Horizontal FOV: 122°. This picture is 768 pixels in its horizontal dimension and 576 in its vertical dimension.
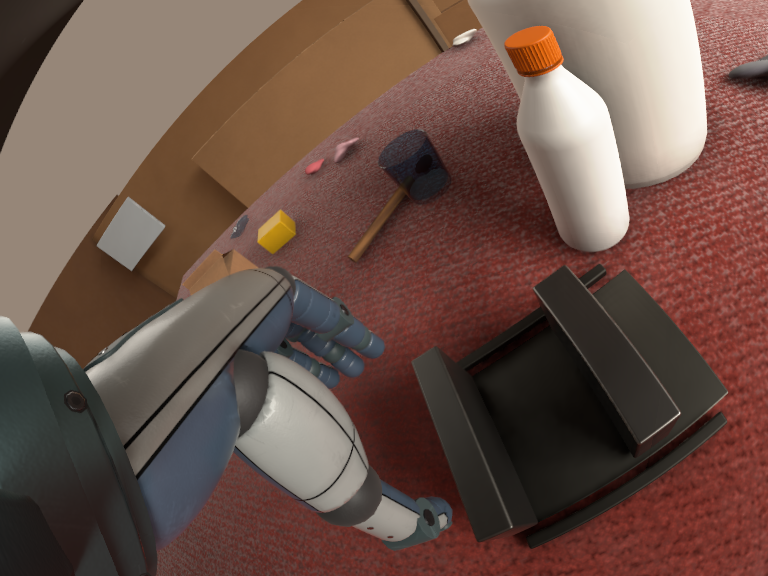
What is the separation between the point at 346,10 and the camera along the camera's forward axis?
1393mm

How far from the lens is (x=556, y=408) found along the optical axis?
225mm

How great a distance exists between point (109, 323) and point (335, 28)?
1902 millimetres

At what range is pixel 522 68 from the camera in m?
0.178

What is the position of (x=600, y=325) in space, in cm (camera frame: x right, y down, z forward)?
(12.2, 2.1, 17.7)

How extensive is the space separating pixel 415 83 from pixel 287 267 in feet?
1.628

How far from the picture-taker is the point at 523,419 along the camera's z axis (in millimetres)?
235

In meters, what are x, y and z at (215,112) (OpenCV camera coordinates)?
(-0.868, -0.904, 1.568)

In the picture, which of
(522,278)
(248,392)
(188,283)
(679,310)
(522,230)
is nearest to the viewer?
(248,392)

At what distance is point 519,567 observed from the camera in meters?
0.175

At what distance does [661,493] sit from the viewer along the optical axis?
0.489ft

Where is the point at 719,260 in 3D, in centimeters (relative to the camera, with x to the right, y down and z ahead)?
(25.7, -2.1, 19.1)

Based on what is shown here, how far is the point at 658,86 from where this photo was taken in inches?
7.27

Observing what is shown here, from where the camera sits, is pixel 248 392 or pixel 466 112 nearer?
pixel 248 392

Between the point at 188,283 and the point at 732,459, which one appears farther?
the point at 188,283

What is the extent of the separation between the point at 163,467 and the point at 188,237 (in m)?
2.283

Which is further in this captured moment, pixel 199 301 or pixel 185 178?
pixel 185 178

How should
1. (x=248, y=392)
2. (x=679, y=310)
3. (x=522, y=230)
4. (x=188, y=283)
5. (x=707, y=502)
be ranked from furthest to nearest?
1. (x=188, y=283)
2. (x=522, y=230)
3. (x=679, y=310)
4. (x=707, y=502)
5. (x=248, y=392)

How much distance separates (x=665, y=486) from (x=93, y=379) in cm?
26.9

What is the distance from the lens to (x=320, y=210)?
61.1 cm

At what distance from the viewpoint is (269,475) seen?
0.256 feet

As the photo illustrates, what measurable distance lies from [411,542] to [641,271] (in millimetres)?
253

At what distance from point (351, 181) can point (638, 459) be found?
1.853ft
